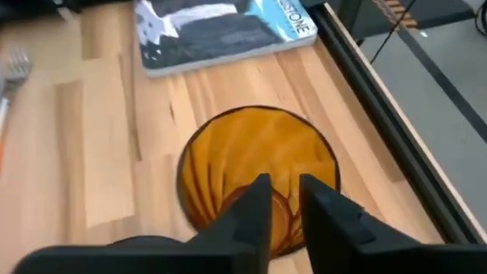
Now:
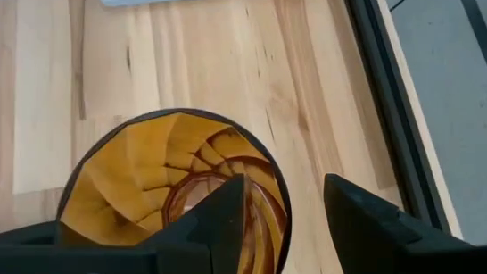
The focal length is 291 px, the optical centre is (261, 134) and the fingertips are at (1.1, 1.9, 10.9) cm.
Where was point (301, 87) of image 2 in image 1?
[311, 116]
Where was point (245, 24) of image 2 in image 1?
[258, 78]
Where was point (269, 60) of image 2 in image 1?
[282, 100]
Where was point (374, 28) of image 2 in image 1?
[359, 70]
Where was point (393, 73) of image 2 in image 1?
[382, 98]
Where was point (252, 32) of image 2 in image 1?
[265, 83]
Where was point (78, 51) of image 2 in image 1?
[131, 114]
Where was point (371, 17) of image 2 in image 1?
[355, 63]
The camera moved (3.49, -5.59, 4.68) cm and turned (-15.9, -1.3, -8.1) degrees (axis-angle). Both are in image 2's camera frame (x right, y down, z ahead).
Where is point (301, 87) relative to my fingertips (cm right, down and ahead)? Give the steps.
Match in image 1: (311, 116)
Lens distortion: small
Corrected for the turn = (311, 116) rotated by (15.9, 1.3, 8.1) degrees = (329, 40)
Shift in y = 40 − 87 = -47 px
Pixels from centre = 40 − 134 = -94 px
Depth = (focal length × move down − pixels from centre × move ahead) / shift = (291 × (-5.59) − (-94) × 4.68) / (-47) = (-1626.69 − (-439.92)) / (-47) = -1186.77 / (-47) = 25.3 cm
Right of the camera = (x − centre x) × depth / focal length = (301 − 261) × 25.3 / 291 = 3.5 cm
Down from the camera = (y − centre y) × depth / focal length = (87 − 134) × 25.3 / 291 = -4.1 cm
From the fingertips = (right, down, depth) − fingertips = (3.5, -4.1, 25.3) − (1.1, 1.9, 10.9) = (2.4, -6.0, 14.4) cm
Between the fingers? no
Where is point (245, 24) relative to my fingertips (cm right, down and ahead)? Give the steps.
Match in image 1: (258, 78)
Lens distortion: small
Corrected for the turn = (258, 78) rotated by (15.9, 1.3, 8.1) degrees = (279, -12)
Shift in y = -12 − 24 = -36 px
Pixels from centre = -12 − 134 = -146 px
Depth = (focal length × move down − pixels from centre × move ahead) / shift = (291 × (-5.59) − (-146) × 4.68) / (-36) = (-1626.69 − (-683.28)) / (-36) = -943.41 / (-36) = 26.2 cm
Right of the camera = (x − centre x) × depth / focal length = (245 − 261) × 26.2 / 291 = -1.4 cm
Down from the camera = (y − centre y) × depth / focal length = (24 − 134) × 26.2 / 291 = -9.9 cm
From the fingertips = (right, down, depth) − fingertips = (-1.4, -9.9, 26.2) − (1.1, 1.9, 10.9) = (-2.5, -11.8, 15.3) cm
Between the fingers? no
